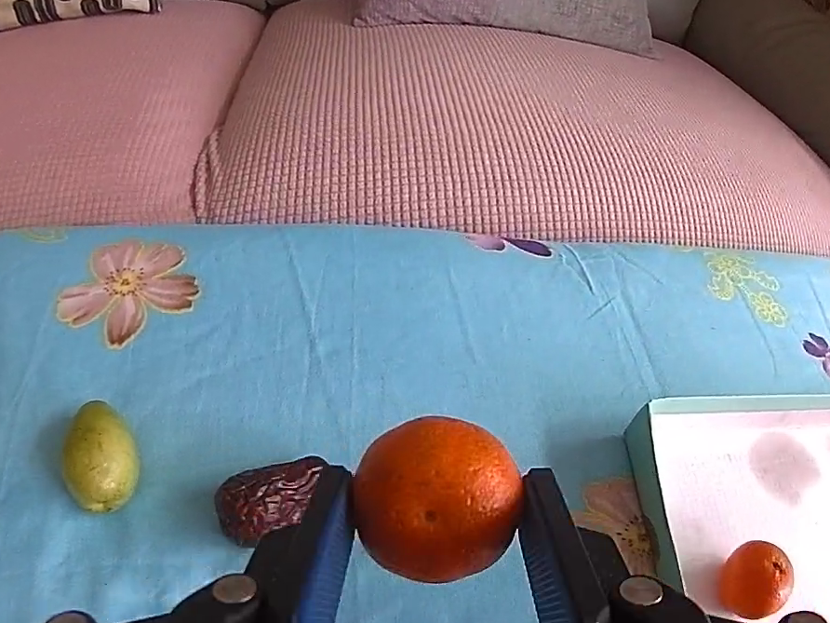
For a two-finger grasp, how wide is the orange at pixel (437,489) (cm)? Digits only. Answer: 3.4
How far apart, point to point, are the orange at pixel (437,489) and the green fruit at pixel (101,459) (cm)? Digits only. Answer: 18.1
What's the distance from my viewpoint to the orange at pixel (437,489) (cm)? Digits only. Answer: 10.7
